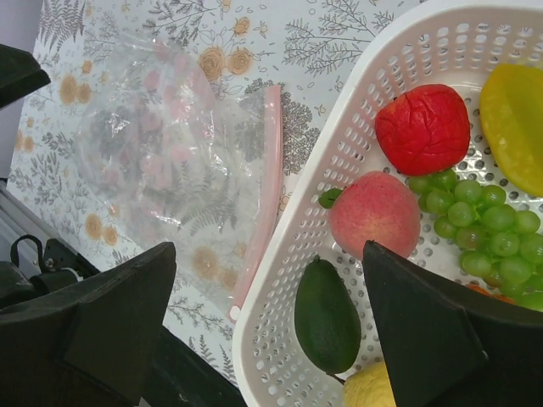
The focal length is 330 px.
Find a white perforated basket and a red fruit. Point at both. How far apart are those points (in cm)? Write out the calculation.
White perforated basket: at (447, 41), depth ≈ 23.0 cm
Red fruit: at (422, 127), depth ≈ 22.8 cm
Gap across the image ≈ 6.3 cm
Depth gap = 23.0 - 22.8 = 0.2 cm
Distance = √(gap across the image² + depth gap²) = √(6.3² + 0.2²) = 6.3 cm
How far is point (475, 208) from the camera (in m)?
0.243
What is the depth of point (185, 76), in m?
0.409
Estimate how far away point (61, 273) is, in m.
0.496
